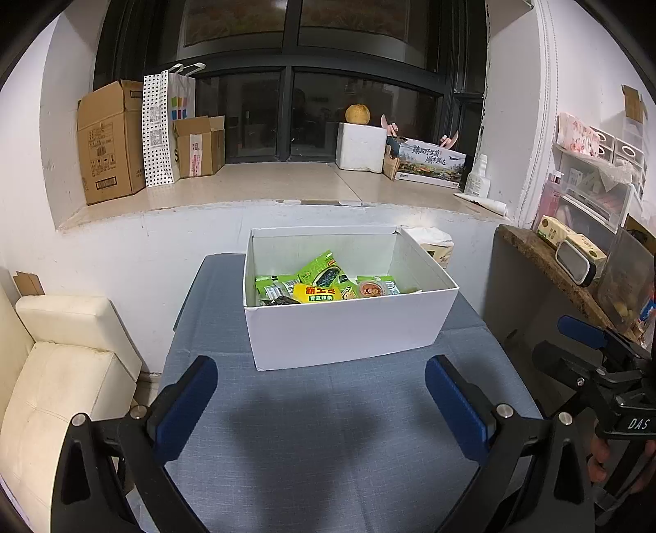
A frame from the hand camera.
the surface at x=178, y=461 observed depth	202 mm
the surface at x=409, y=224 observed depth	601 mm
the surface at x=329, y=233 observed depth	450 mm
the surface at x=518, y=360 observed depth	1017 mm
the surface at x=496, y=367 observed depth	344 mm
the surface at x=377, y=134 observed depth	775 mm
